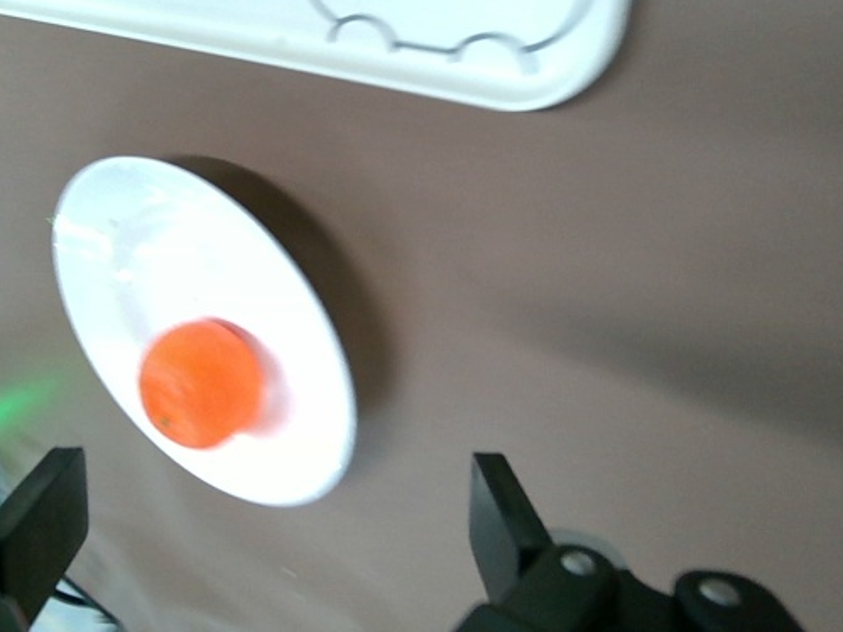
Query: What left-right and up-down translation of the end effector aligns it with the plate at (156, 250), leaving depth alone (centimeters)? No need to be exact. Spell it out.
Result: Left by nine centimetres, up by two centimetres.
Query: How far must the jaws travel forward to reach the level of the orange (centimeters)? No need to be exact. Spell it out.
Result: Eighteen centimetres.
Query: which way to nudge the arm for the orange, left or right
Result: Left.
Query: Along the gripper's forward direction, how far do the fingertips have left to the plate at (156, 250) (centimeters)? No need to be exact. Spell it out.
Result: Twenty-two centimetres.
